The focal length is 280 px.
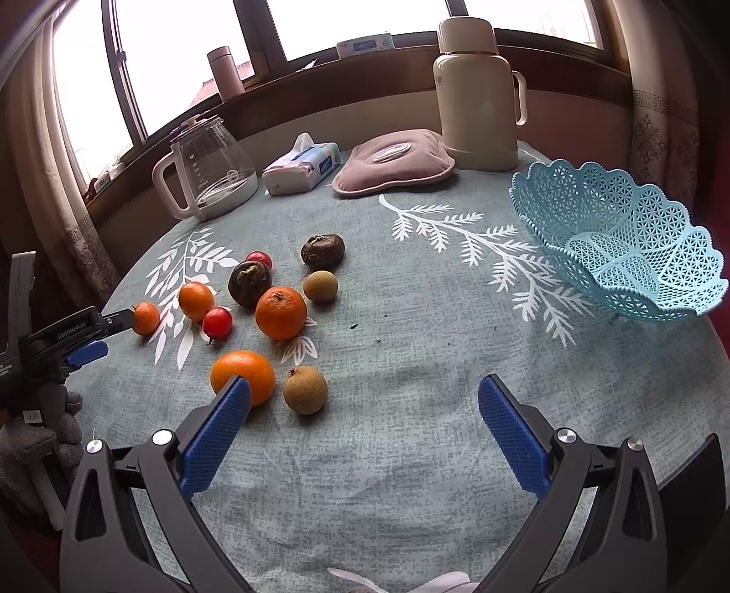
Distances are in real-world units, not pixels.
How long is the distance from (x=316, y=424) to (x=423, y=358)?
74 mm

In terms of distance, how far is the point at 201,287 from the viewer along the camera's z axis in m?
0.242

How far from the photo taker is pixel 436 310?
0.621 ft

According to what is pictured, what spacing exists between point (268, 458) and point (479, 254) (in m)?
0.217

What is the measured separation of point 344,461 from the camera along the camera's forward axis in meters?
0.126

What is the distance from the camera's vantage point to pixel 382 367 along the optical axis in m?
0.166

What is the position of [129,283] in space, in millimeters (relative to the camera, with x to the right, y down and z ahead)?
(-400, -28, 361)

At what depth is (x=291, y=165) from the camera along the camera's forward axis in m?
0.402

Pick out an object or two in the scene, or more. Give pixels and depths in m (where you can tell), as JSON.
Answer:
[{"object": "teal leaf-print cloth", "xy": [411, 319], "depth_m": 0.190}, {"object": "orange", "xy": [247, 372]}, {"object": "cream thermos", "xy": [477, 96], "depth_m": 0.285}, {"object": "light blue lattice basket", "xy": [625, 256]}, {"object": "tissue pack", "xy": [301, 169], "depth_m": 0.397}, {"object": "glass kettle", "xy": [205, 178]}]

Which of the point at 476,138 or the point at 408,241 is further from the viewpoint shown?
the point at 476,138

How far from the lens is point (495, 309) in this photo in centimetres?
17.7

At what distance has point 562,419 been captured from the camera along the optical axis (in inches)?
4.37

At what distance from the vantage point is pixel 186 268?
13.30 inches

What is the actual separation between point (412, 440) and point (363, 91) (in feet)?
2.136

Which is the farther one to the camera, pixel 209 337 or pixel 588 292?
pixel 209 337

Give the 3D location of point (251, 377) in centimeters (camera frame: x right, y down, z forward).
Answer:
(-6.6, 4.7, 15.3)

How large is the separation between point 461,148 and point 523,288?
0.275 metres

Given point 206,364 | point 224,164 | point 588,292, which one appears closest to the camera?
point 588,292
